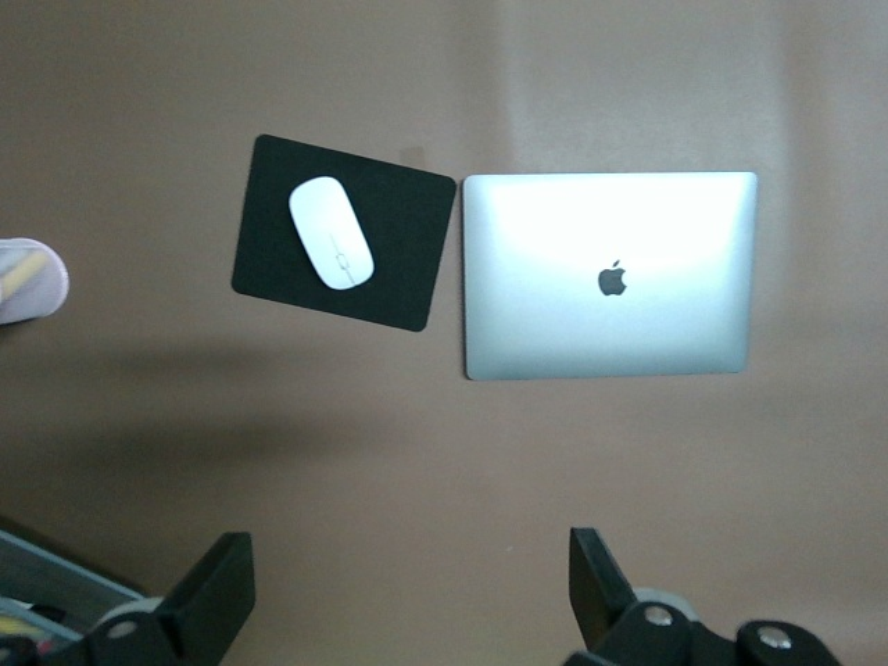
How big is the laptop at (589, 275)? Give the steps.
True size: about 30.2 cm
Opposite edges: (465, 277), (751, 274)
Size in pixels = sqrt((751 - 465)^2 + (277 - 274)^2) = 286 px
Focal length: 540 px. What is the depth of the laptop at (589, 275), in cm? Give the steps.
Depth = focal length * true size / size in pixels = 540 * 30.2 / 286 = 57.0 cm
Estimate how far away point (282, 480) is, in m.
0.588
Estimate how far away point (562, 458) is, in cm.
59.4
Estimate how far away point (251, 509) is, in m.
0.593
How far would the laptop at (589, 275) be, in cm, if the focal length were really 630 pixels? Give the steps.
Depth = focal length * true size / size in pixels = 630 * 30.2 / 286 = 66.5 cm
